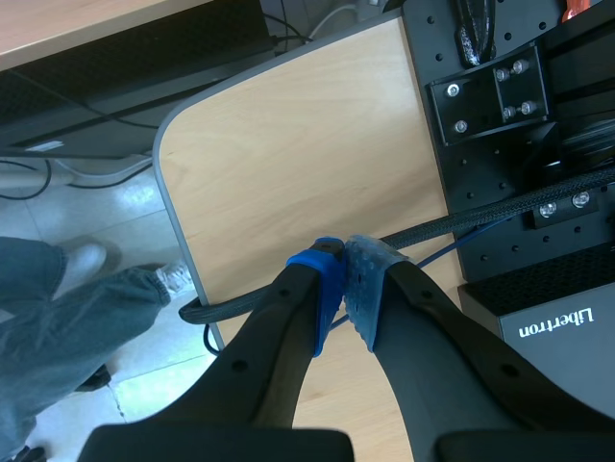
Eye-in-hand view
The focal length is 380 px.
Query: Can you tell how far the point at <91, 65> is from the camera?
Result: roughly 18.0 in
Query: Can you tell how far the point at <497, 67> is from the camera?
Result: roughly 11.4 in
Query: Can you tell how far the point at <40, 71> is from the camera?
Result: roughly 17.5 in
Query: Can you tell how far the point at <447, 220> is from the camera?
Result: roughly 11.9 in
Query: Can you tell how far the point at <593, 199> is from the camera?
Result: roughly 12.6 in
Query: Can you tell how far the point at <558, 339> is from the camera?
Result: roughly 11.0 in
